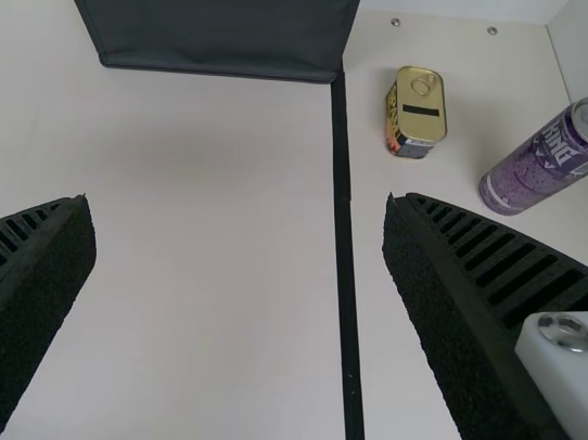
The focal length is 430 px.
closer: the black strip @ (340, 130) or the purple cylindrical can - The purple cylindrical can.
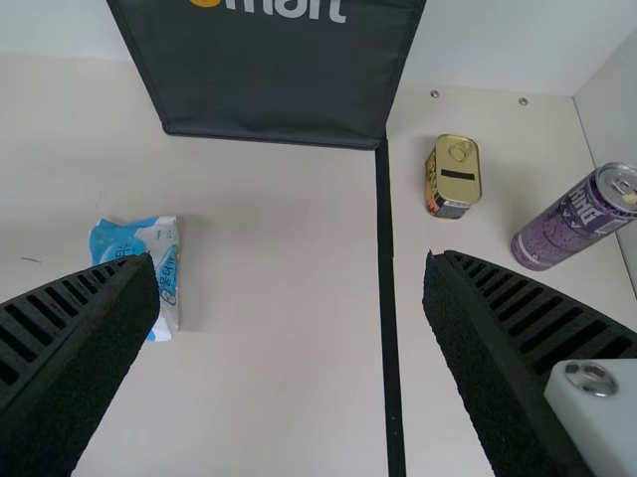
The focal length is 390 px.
closer: the small tin @ (452, 181) or the purple cylindrical can - The purple cylindrical can.
